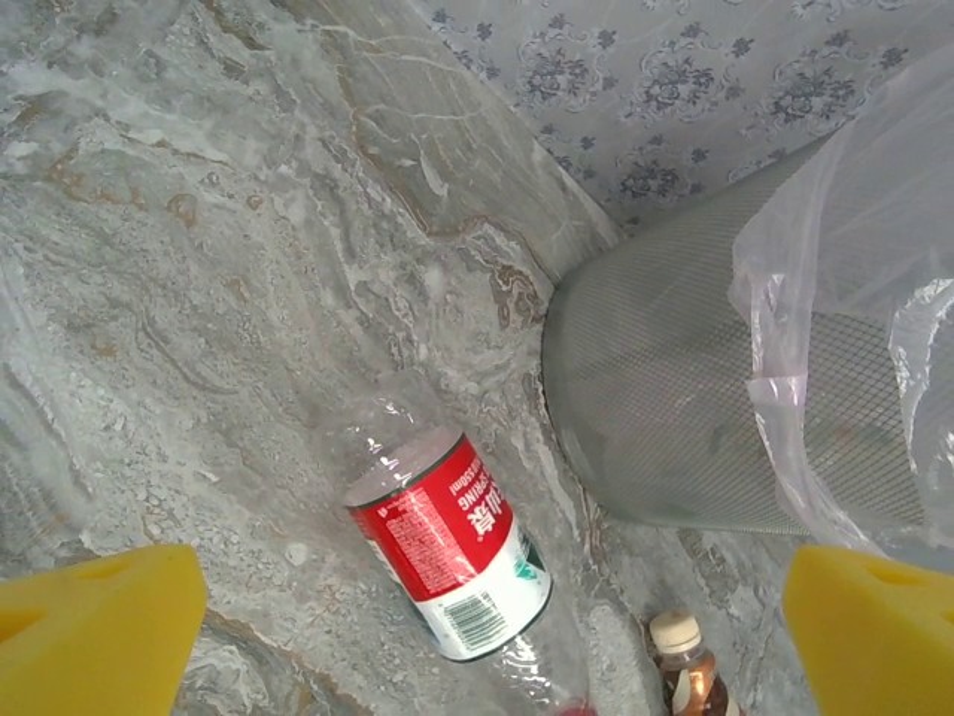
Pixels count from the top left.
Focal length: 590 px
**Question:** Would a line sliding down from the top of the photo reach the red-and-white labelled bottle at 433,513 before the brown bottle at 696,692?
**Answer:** yes

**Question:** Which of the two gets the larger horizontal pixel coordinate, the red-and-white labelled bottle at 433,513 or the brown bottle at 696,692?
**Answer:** the brown bottle

